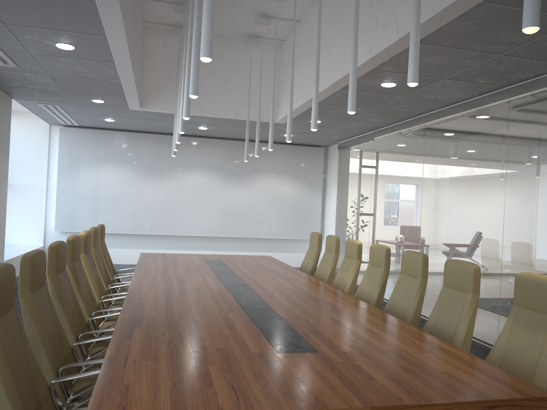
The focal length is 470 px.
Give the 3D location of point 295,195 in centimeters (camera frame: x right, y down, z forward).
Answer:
(57, -26, 1255)

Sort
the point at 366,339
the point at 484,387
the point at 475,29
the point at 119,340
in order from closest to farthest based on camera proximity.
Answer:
the point at 484,387 < the point at 119,340 < the point at 366,339 < the point at 475,29

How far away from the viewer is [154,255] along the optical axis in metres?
7.89

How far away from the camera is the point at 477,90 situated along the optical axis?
639 centimetres

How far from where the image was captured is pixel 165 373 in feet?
8.18

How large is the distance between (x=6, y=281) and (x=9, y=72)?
5190 millimetres

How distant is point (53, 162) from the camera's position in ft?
37.2

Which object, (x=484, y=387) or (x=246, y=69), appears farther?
(x=246, y=69)

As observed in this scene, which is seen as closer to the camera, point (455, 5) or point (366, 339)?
point (366, 339)

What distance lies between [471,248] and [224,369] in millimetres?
5188

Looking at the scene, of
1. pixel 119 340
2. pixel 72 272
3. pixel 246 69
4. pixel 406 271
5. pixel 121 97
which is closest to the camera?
pixel 119 340

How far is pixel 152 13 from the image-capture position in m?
8.07

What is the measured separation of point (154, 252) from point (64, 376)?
913 cm

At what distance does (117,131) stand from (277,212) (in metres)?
4.50

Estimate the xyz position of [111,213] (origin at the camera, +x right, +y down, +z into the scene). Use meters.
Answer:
(-3.92, 0.21, 11.46)

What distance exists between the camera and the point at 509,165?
20.0 ft

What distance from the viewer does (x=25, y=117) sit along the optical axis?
1115cm

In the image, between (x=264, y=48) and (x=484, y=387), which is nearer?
(x=484, y=387)

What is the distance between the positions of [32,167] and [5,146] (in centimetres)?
324

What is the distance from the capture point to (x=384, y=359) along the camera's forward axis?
2.92 meters

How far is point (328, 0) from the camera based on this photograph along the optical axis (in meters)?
6.70

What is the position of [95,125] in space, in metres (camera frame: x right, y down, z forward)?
(-4.18, -1.86, 11.12)

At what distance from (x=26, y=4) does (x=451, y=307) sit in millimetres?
4640
